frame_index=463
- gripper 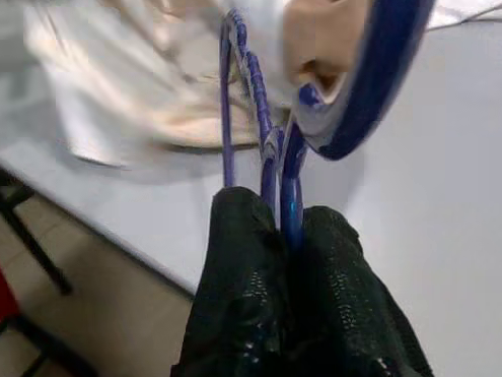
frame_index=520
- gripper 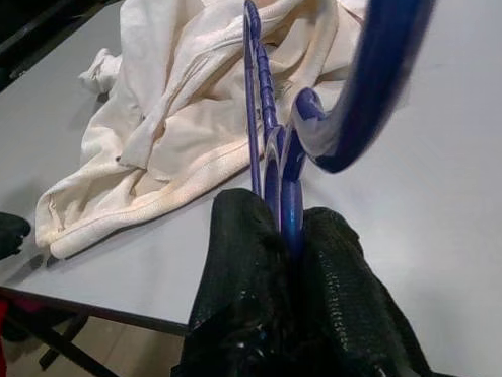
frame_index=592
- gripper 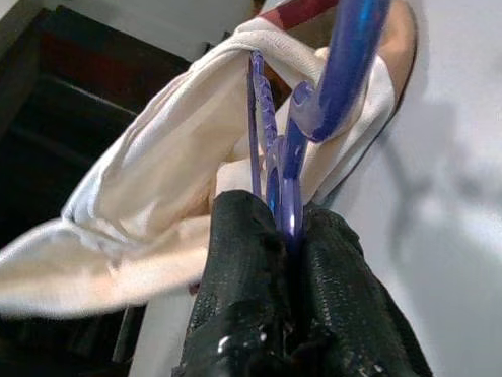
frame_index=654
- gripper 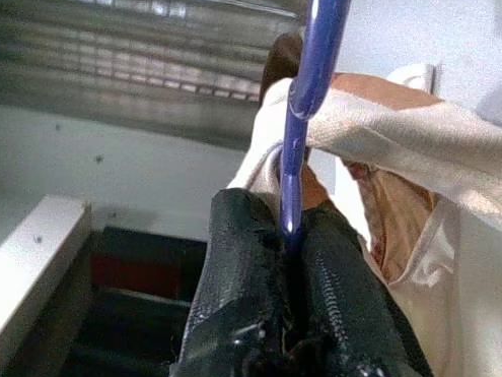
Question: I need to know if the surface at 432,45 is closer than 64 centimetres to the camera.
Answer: Yes

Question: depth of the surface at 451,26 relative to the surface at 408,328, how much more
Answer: 22.8 centimetres

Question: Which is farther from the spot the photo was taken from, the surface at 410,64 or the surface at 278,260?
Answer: The surface at 410,64

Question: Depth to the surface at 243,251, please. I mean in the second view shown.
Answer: 6.9 centimetres

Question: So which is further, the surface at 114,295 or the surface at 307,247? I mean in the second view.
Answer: The surface at 114,295

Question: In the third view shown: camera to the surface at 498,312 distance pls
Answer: 10.8 centimetres

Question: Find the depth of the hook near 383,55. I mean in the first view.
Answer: 4.8 centimetres

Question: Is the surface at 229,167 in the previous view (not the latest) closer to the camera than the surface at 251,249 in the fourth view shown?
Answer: No

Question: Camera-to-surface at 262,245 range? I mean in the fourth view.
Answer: 7.0 centimetres

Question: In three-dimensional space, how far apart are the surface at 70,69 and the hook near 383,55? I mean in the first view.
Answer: 24.4 centimetres

